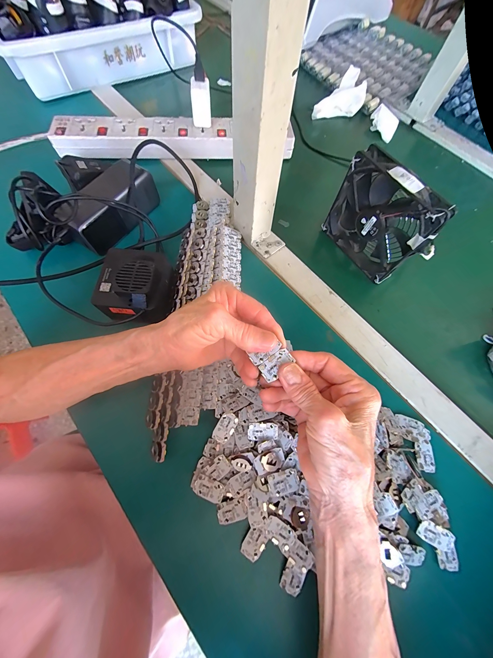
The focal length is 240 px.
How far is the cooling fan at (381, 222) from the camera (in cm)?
29.5
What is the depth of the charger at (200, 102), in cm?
36.4
